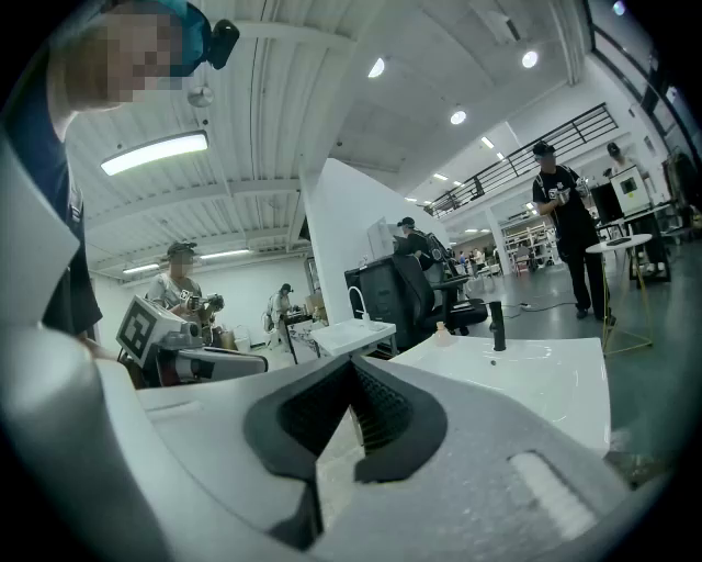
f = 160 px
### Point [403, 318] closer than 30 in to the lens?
no

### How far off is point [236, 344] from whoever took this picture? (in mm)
Around 3776 mm.

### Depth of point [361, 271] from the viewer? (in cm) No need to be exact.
180 cm from the camera.

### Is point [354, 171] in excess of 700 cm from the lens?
no

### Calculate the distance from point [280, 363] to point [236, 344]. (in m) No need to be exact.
2.01 m

